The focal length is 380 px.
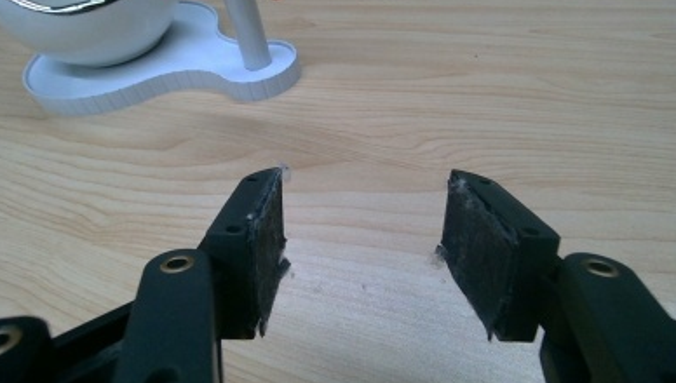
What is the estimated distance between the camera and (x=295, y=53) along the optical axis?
0.270 m

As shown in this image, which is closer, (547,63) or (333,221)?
(333,221)

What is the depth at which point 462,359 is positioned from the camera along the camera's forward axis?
5.48 inches

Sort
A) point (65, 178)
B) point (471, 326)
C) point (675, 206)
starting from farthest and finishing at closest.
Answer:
point (65, 178), point (675, 206), point (471, 326)

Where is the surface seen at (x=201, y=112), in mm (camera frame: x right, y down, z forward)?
(-96, -55, 262)

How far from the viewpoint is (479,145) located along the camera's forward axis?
0.209 metres

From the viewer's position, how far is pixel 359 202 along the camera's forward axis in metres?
0.192

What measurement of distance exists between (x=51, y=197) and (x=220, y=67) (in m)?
0.138

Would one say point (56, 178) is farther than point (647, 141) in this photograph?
Yes

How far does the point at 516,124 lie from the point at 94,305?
0.236m

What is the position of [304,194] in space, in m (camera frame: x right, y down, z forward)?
(-0.018, 0.001, 0.201)

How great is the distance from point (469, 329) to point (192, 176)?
166 millimetres

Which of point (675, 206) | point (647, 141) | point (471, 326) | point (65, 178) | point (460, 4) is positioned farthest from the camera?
point (460, 4)

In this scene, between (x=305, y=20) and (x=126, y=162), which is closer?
(x=126, y=162)

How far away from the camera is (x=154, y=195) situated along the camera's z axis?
21.4 cm

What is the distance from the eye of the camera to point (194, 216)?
0.200 m

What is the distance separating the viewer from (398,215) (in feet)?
0.606

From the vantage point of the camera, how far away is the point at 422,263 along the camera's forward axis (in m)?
0.166

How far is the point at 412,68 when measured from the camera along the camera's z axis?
0.265m

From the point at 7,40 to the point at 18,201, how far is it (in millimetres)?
293

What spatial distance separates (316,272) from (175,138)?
0.143m

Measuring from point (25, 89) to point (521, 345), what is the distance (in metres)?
0.411

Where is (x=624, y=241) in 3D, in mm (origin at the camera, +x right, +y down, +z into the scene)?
(122, 21, 162)
